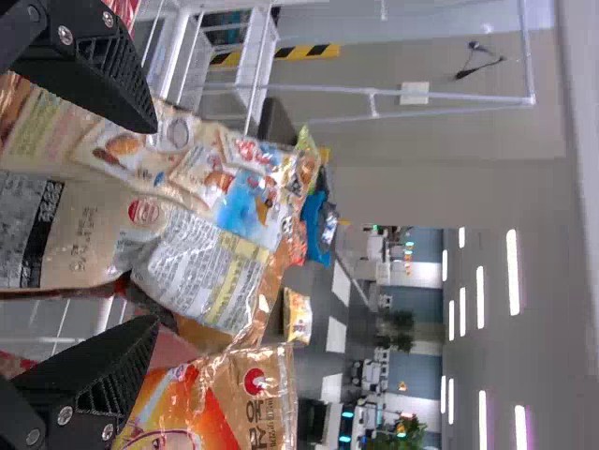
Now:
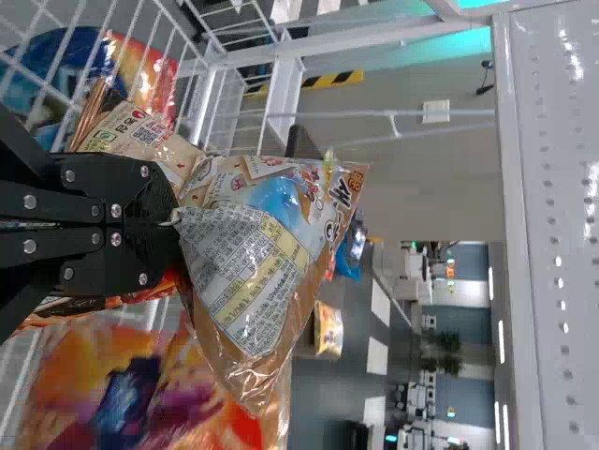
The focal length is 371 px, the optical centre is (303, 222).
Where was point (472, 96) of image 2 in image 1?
[450, 79]
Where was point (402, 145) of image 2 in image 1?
[380, 126]
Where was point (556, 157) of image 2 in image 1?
out of view
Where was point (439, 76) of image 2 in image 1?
[419, 56]
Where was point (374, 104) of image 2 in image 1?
[351, 81]
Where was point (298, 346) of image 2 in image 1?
[266, 336]
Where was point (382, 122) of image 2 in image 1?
[360, 100]
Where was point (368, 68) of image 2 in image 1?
[346, 41]
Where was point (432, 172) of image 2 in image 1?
[409, 156]
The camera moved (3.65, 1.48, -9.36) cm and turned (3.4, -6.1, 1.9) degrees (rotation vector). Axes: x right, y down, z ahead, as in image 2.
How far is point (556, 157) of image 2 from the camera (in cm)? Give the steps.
Same point in image 1: out of view, so can't triangulate
Depth ≈ 30.1 cm
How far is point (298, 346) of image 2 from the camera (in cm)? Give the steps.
Same point in image 1: (266, 336)
Lens distortion: small
With the camera's turn undone = (266, 336) rotated by (-3.4, 6.1, -1.9) degrees = (310, 361)
Disparity in y = 361 - 346 = 15 px
Pixels from centre = 361 - 222 = 139 px
Depth = (focal length * move down - pixels from centre * move ahead) / disparity = (371 * 1.48 - 139 * (-9.36)) / 15 = (549.08 - (-1301.04)) / 15 = 1850.12 / 15 = 123.3 cm
